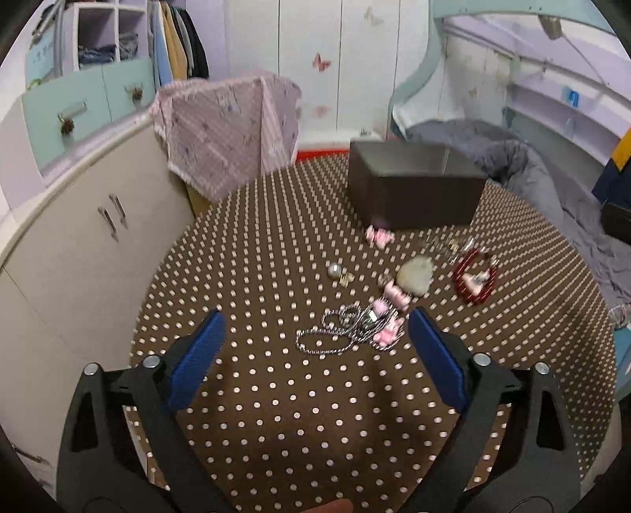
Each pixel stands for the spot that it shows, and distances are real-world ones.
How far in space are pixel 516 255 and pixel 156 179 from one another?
106.5cm

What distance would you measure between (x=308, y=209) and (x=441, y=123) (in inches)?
58.65

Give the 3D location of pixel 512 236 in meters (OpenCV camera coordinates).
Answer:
(0.254, -0.009, 0.241)

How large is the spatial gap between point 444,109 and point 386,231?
1.824m

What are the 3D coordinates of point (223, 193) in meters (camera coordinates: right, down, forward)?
(-0.413, -0.222, 1.007)

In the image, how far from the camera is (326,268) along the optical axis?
0.210m

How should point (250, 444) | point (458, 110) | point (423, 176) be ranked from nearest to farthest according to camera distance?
point (250, 444), point (423, 176), point (458, 110)

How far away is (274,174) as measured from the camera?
34.5 cm

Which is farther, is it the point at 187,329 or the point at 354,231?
the point at 354,231

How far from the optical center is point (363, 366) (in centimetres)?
14.3

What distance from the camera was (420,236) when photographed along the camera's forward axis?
24.0 cm

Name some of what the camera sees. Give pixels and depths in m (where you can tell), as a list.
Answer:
- pale jade pendant (414, 276): 0.191 m
- dark red bead bracelet (475, 274)
- pearl (334, 270): 0.199 m
- round dotted table (296, 414): 0.119 m
- pink clip (379, 236): 0.234 m
- dark open box (414, 185): 0.210 m

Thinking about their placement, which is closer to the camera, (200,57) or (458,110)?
(200,57)

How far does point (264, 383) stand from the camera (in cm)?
13.4

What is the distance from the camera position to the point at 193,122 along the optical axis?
2.636 feet

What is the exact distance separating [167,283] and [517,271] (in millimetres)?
355

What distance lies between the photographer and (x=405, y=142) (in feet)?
0.893

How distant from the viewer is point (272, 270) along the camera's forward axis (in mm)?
208
